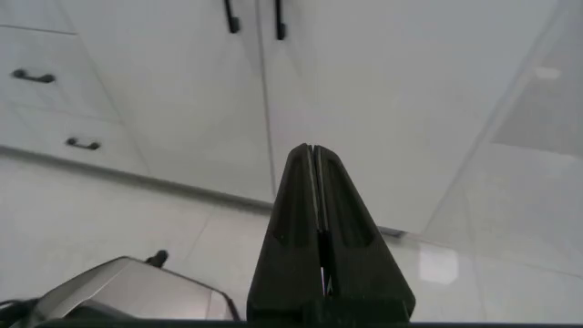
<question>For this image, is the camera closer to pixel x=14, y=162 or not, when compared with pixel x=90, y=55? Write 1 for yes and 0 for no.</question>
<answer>0</answer>
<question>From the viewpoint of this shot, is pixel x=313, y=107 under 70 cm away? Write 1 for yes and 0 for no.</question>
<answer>1</answer>
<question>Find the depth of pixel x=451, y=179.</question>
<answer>roughly 61.6 cm</answer>
